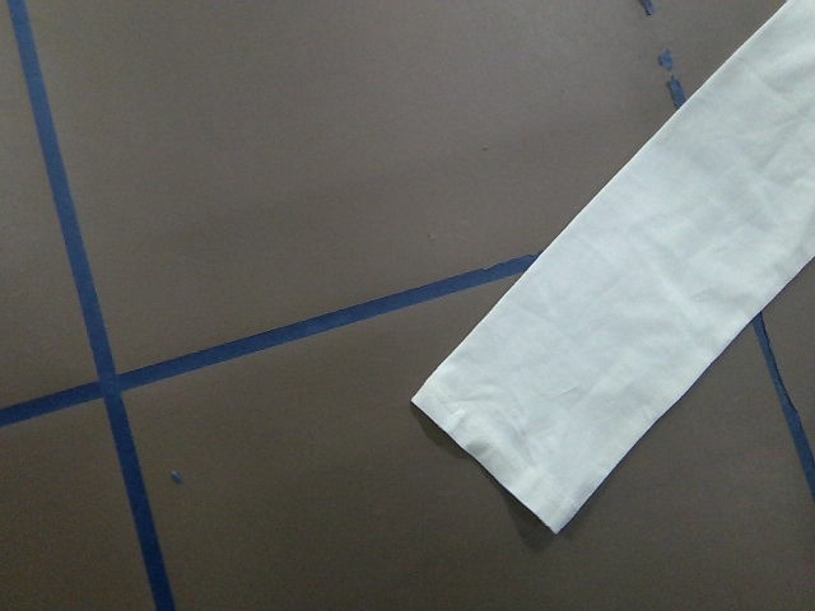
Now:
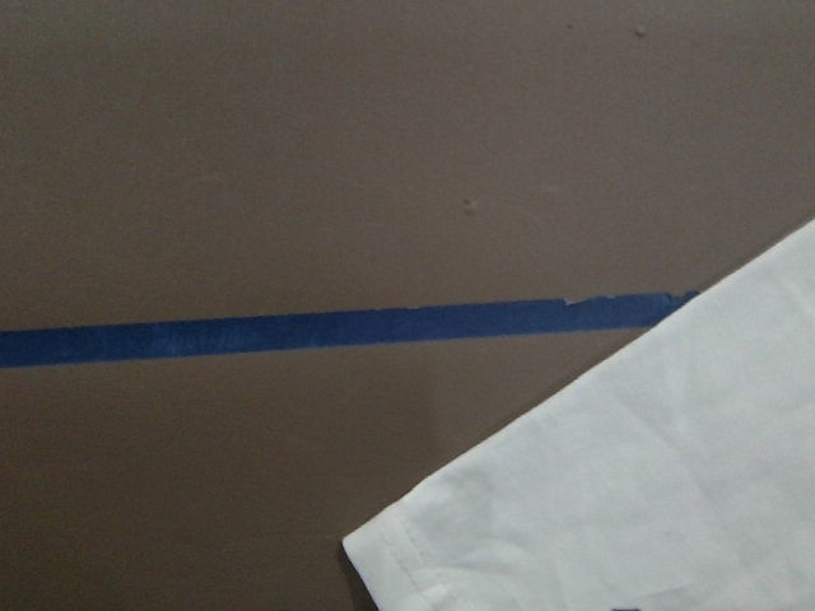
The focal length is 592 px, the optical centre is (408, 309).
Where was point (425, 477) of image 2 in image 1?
[442, 362]
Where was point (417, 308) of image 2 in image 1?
[418, 287]
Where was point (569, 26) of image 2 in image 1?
[452, 152]
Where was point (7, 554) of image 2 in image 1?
[261, 441]
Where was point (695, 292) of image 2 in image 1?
[541, 250]
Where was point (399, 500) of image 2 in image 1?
[432, 374]
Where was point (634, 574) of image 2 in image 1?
[551, 386]
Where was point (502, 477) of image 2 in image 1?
[477, 354]
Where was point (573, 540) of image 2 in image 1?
[518, 376]
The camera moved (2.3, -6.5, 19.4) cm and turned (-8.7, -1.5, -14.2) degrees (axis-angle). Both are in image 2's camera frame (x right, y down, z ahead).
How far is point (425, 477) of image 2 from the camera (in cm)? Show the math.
In image 1: (442, 362)
Lens distortion: small
Without the rotation = (442, 362) rotated by (8.7, 1.5, 14.2) degrees = (454, 281)
Parallax in y = 281 − 477 = -196 px
Pixels from centre = 281 − 309 = -28 px
Depth = (focal length × move down − pixels from centre × move ahead) ÷ parallax = (592 × (-6.5) − (-28) × 19.4) ÷ (-196) = (-3848 − (-543.2)) ÷ (-196) = -3304.8 ÷ (-196) = 16.9 cm
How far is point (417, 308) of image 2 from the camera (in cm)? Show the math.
In image 1: (418, 287)
Lens distortion: small
Without the rotation = (418, 287) rotated by (8.7, 1.5, 14.2) degrees = (450, 202)
Parallax in y = 202 − 308 = -106 px
Pixels from centre = 202 − 309 = -107 px
Depth = (focal length × move down − pixels from centre × move ahead) ÷ parallax = (592 × (-6.5) − (-107) × 19.4) ÷ (-106) = (-3848 − (-2075.8)) ÷ (-106) = -1772.2 ÷ (-106) = 16.7 cm
